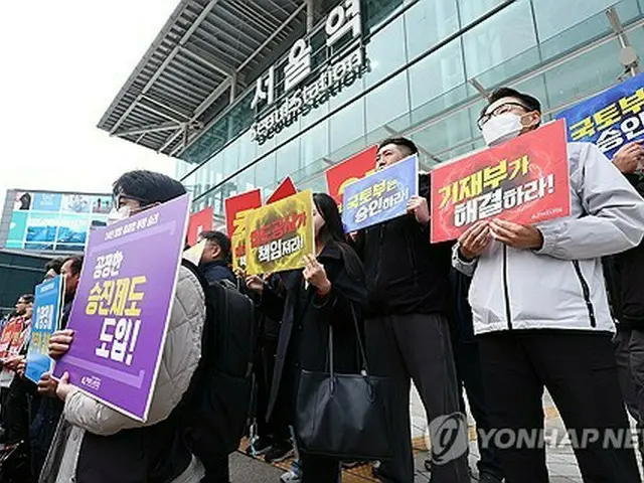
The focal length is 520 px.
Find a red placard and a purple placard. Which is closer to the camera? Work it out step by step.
Red placard: at (503, 183), depth ≈ 199.8 cm
Purple placard: at (125, 307), depth ≈ 173.5 cm
Compare the depths: 173.5 < 199.8
Closer to the camera: purple placard
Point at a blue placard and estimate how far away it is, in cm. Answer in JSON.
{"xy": [43, 327], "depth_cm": 238.8}
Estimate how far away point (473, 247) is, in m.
2.05
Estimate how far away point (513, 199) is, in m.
1.95
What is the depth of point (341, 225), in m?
2.83
